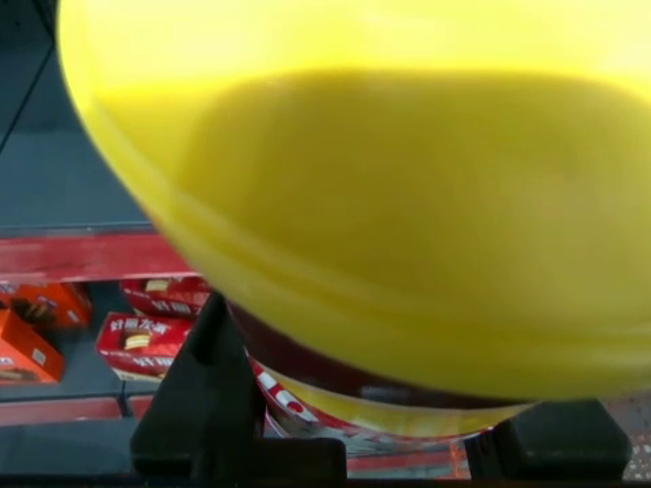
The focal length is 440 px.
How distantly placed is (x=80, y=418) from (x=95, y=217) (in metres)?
0.504

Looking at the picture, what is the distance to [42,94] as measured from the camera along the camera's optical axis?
451 mm

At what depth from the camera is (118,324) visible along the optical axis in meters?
0.639

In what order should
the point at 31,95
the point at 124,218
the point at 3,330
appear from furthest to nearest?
the point at 3,330
the point at 31,95
the point at 124,218

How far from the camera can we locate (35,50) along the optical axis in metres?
0.491

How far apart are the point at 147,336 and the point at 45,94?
34.6 centimetres

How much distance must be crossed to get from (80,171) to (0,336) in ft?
1.032

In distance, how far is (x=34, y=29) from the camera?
0.498 m

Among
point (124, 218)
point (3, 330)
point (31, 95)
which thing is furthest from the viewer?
point (3, 330)

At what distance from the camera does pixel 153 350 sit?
63.3cm

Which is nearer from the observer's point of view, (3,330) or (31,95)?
(31,95)

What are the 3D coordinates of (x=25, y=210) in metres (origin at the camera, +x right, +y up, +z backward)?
(-0.250, 0.028, -0.366)

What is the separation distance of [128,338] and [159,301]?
0.216 ft

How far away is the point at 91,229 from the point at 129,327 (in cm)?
32.3

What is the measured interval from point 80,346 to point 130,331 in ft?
0.462

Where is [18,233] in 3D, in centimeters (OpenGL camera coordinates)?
(-24.9, 0.8, -35.5)

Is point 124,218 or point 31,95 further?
point 31,95

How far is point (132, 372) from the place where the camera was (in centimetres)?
66.6

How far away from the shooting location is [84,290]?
2.385ft

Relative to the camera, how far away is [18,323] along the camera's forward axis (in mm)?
592

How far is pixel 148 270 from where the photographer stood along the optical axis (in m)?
0.384

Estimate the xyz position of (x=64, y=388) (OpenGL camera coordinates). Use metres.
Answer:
(-0.403, -0.223, -0.679)
